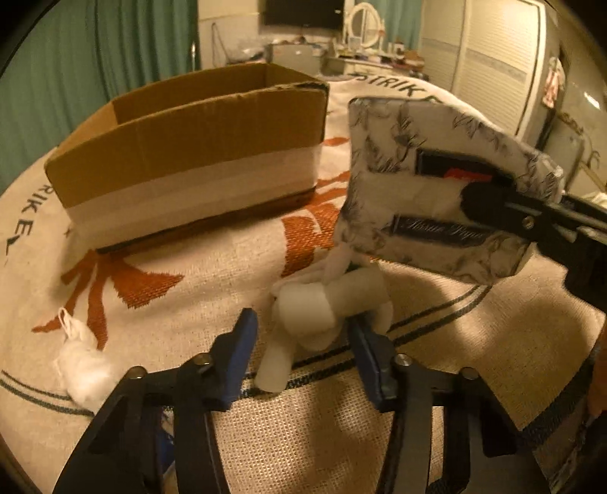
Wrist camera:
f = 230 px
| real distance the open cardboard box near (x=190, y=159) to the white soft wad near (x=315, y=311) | 12 centimeters |
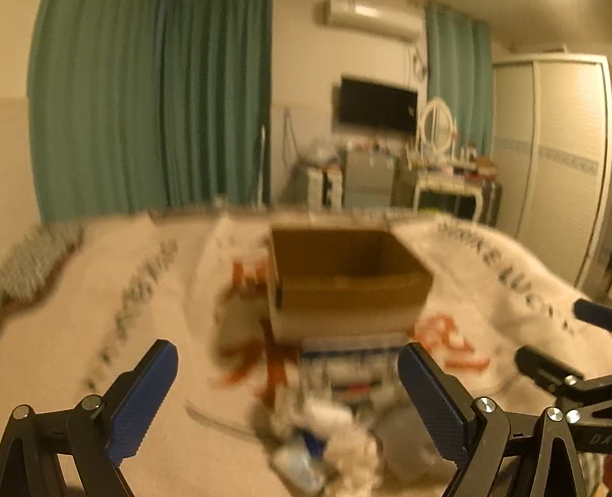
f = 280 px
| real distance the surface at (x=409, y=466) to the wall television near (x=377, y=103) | 246 centimeters |
